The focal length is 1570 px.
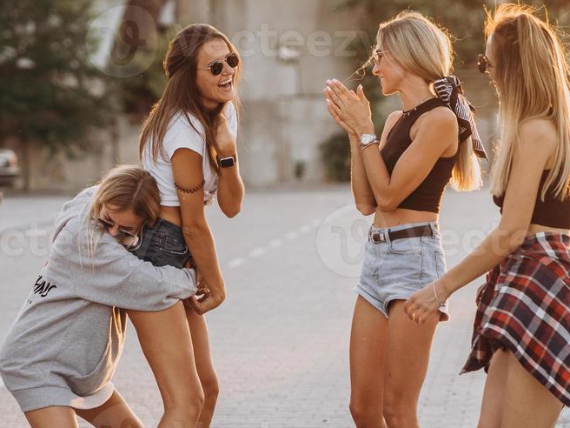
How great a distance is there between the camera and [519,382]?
494 centimetres

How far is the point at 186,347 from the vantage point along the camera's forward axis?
5.58m

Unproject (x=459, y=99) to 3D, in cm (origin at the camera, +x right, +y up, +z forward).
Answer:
(62, 41, 569)

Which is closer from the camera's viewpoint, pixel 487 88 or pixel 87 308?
pixel 87 308

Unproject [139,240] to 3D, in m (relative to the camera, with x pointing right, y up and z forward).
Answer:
(-0.52, -0.09, 5.57)

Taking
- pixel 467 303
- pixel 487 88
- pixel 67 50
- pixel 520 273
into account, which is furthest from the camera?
pixel 487 88

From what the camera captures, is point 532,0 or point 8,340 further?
point 532,0

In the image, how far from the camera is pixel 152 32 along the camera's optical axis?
151 ft

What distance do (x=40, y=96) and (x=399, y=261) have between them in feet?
117

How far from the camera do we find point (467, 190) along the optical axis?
594 cm

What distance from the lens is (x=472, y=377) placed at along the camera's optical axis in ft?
34.3

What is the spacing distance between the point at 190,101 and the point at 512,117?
1.20m

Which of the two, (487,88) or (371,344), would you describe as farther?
(487,88)

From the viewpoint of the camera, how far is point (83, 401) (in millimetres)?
5814

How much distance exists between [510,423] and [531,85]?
3.49 ft

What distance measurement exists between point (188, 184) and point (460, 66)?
40.0 m

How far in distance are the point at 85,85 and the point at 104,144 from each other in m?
2.30

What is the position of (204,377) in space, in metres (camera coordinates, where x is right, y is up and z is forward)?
(-0.30, -0.61, 5.89)

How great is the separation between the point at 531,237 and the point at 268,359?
6427 mm

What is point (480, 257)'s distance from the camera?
501cm

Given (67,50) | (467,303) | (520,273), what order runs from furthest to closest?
(67,50), (467,303), (520,273)

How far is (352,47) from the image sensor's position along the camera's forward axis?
4835cm

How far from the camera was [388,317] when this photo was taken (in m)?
5.57
